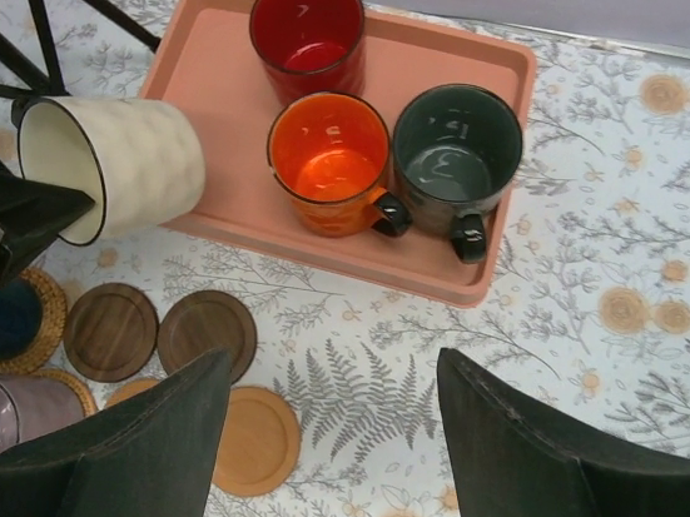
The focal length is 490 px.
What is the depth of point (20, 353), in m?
0.45
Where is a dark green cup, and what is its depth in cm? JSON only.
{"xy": [457, 137], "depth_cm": 38.8}
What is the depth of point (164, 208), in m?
0.33
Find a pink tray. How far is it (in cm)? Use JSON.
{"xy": [207, 71], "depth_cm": 46.7}
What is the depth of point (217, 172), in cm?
44.8
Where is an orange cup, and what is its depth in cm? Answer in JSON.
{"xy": [329, 139], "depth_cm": 40.5}
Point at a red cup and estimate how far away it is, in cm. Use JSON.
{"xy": [307, 34], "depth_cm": 42.3}
